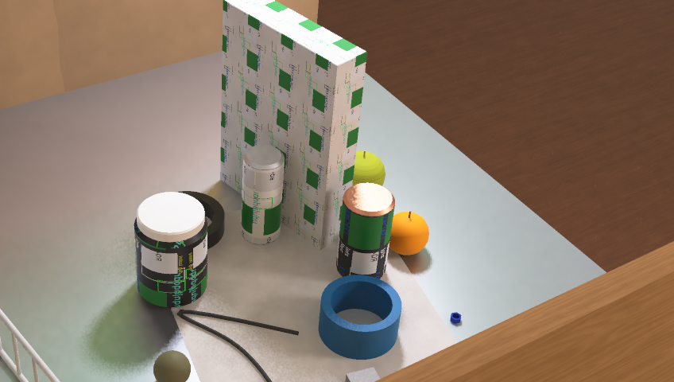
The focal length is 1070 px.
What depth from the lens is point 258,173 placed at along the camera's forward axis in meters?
1.37

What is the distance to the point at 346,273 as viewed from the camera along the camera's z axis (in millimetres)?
1398

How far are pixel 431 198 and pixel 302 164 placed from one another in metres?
0.25

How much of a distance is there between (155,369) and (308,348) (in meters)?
0.19

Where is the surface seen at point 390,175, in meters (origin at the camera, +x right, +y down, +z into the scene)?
(0.080, -0.023, 1.596)

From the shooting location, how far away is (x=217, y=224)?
143.9 cm

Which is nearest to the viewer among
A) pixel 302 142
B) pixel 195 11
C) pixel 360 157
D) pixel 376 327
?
pixel 376 327

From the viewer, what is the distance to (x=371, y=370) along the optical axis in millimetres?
1252

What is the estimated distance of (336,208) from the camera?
142.7 cm

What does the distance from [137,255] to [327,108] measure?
29.4 cm

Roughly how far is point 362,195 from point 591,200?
1681 mm

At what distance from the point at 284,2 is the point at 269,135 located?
0.50m

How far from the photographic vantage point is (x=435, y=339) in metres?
1.34

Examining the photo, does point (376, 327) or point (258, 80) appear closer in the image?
point (376, 327)

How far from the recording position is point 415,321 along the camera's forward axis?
135.8 centimetres

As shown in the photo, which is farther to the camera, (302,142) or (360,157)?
(360,157)

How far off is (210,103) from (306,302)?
47.0 centimetres

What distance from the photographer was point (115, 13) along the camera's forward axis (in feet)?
5.49

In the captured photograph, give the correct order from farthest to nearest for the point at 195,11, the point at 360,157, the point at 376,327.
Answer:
the point at 195,11, the point at 360,157, the point at 376,327

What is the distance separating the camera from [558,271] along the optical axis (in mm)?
1455

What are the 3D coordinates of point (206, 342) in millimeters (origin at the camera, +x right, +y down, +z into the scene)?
(-158, 183, 1301)

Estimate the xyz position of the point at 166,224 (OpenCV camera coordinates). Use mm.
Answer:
(-203, 39, 1279)

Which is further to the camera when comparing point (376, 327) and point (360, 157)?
point (360, 157)
